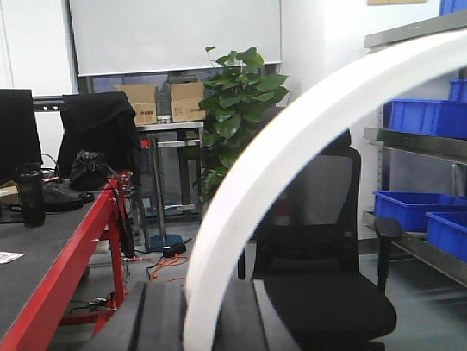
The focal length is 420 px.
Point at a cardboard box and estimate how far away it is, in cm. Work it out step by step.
Location: (186, 94)
Edge pixels: (186, 82), (189, 120)
Apparent size = √((189 − 186)² + (120 − 82)²) = 38 px
True size ≈ 27.4 cm
Depth = focal length × true size / apparent size = 420 × 27.4 / 38 = 302.8 cm
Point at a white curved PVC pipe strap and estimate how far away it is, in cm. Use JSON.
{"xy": [308, 124], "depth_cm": 8.0}
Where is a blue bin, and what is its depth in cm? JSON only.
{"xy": [452, 230], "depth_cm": 197.1}
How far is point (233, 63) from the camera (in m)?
3.298
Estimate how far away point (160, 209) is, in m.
3.162
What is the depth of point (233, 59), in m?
3.178
